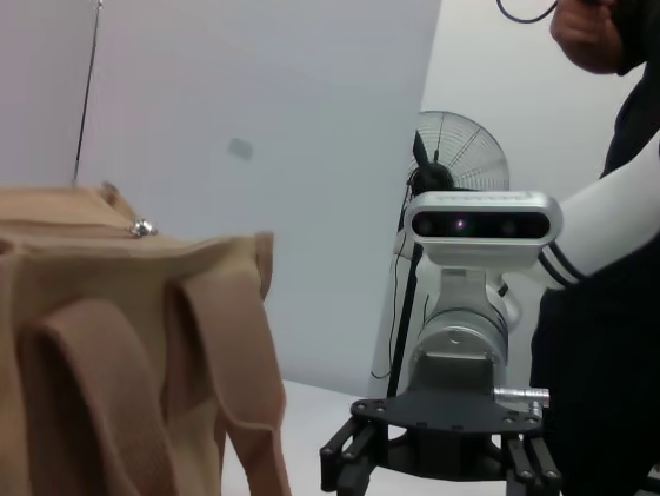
Q: camera to the bag at [97, 365] longer than camera to the person at [607, 359]? True or false?
A: false
Q: Give the depth of the fan at [460, 159] relative to the camera. A rough figure will do. Spell it out.
A: seventy-five inches
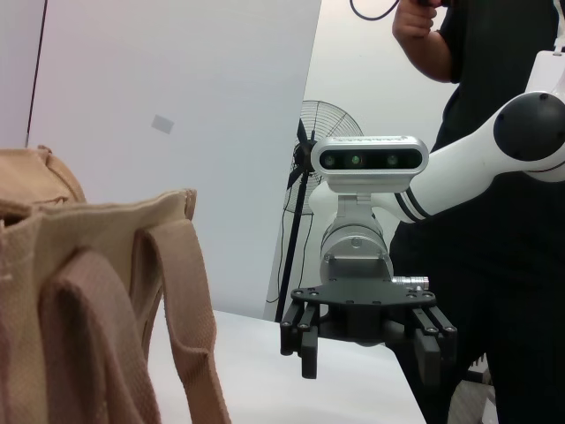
Q: camera to point [348, 90] longer than camera to point [107, 132]? True or false?
A: true
Q: Give the depth of point [232, 18] relative to the camera. A rough figure will do. Spell it out.
A: thirty-three inches
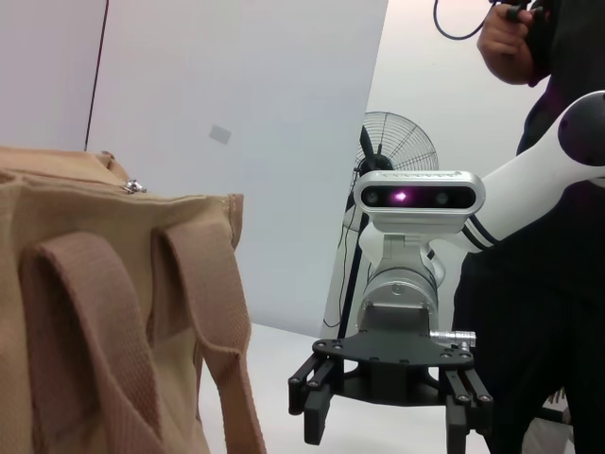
Q: camera to point [219, 256] longer than camera to the bag at [94, 313]? True or false?
A: true
Q: Give the depth of point [136, 204] relative to the camera. A rough figure will do. Spell it out.
A: eight inches
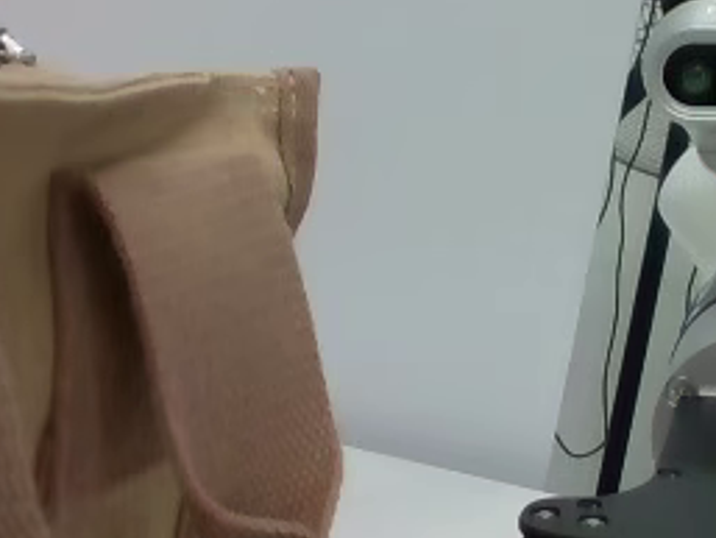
Q: camera to point [84, 349] longer than camera to point [229, 37]? True or false?
A: false
Q: Give the depth of point [360, 489] relative to the camera. A rough figure will do. Spell it out.
A: thirty-two inches
